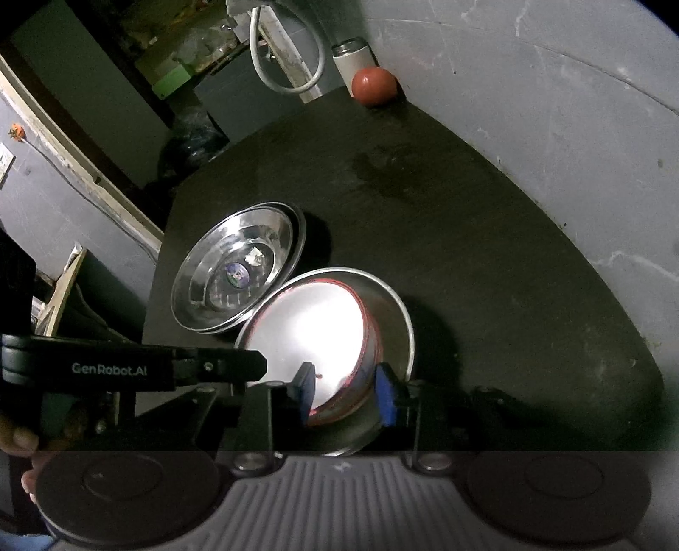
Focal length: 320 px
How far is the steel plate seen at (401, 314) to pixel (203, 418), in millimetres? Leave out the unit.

117

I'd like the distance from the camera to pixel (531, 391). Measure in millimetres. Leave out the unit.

167

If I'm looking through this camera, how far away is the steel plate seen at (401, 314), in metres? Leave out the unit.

0.165

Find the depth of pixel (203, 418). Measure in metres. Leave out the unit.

0.070

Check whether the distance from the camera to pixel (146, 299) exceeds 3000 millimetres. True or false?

false

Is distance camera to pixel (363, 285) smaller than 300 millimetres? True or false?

true

